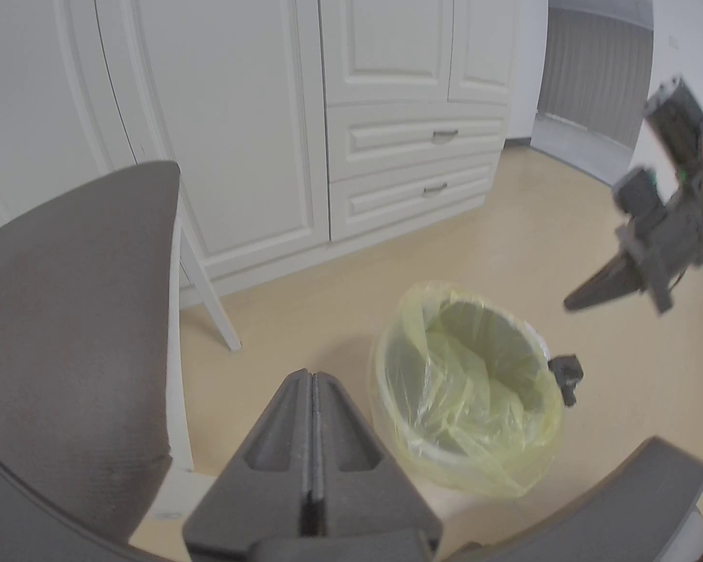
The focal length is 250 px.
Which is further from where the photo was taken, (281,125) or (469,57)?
(469,57)

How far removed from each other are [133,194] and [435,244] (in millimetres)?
851

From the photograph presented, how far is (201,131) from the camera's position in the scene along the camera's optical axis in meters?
0.357

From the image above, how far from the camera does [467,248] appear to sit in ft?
2.776

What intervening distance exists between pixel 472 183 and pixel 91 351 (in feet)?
3.629

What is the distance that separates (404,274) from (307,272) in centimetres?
29.2

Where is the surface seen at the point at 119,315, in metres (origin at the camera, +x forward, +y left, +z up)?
(0.082, 0.102, -0.019)

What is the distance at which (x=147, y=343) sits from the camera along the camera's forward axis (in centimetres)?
8.3

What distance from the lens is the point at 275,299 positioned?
663mm

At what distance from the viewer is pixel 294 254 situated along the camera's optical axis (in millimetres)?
690

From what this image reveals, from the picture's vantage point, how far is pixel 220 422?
0.427m

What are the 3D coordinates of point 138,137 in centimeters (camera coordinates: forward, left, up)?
(29.6, 37.5, 24.9)

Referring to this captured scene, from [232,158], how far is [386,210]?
18.87 inches

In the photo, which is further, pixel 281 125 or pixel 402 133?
pixel 402 133

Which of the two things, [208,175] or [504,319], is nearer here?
[504,319]

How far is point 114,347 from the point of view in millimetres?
72

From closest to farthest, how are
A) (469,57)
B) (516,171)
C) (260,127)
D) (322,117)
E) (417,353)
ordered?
(417,353)
(260,127)
(322,117)
(469,57)
(516,171)

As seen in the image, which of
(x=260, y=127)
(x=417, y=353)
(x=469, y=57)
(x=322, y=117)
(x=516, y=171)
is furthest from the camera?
(x=516, y=171)

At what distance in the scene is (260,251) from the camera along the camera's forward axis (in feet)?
2.015

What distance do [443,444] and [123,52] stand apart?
2.295 feet

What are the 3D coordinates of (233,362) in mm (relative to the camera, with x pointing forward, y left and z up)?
(524, 262, -193)

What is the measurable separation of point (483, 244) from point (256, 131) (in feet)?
2.698

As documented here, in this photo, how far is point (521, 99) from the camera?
5.164 feet
